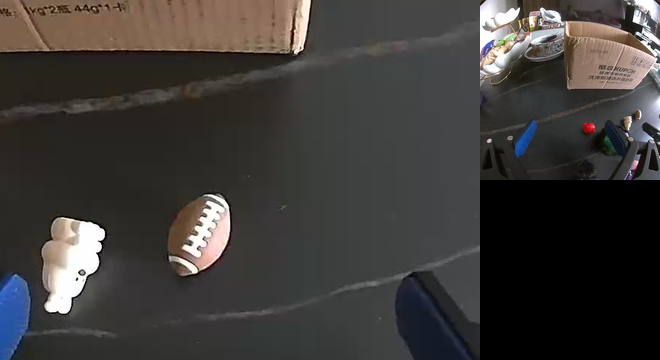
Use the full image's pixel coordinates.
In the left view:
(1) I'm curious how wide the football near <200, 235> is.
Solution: 2.2 cm.
